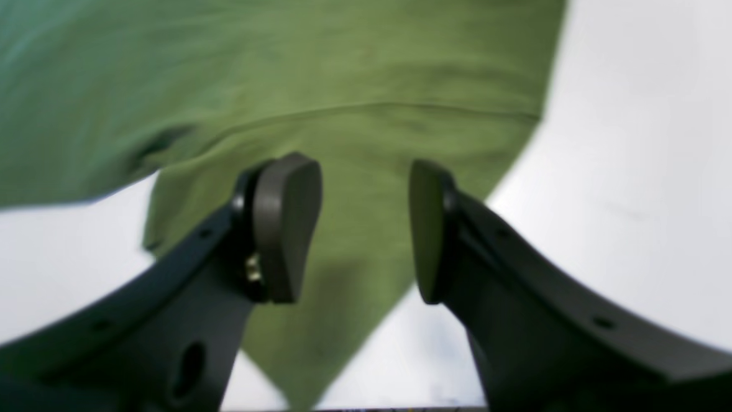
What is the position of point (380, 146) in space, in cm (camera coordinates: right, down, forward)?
(1.0, -4.0, 23.0)

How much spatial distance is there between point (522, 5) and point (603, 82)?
0.255ft

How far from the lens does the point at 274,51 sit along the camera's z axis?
0.257m

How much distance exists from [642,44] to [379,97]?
164 mm

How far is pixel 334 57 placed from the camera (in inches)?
9.76

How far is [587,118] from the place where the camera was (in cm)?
21.0

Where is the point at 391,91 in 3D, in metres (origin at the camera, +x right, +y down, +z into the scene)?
(0.018, -0.080, 0.237)

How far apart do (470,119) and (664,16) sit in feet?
0.430

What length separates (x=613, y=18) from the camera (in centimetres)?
21.7

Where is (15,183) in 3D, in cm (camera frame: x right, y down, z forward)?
(-28.4, -1.8, 26.3)

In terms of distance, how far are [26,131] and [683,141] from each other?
46.6cm

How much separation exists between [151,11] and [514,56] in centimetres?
29.1

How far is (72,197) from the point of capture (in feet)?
0.832

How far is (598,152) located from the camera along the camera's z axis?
0.676 ft

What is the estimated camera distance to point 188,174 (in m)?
0.236

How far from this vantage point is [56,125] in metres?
0.265

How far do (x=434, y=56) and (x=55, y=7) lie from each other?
32.8cm

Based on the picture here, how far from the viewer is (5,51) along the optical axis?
27.9cm
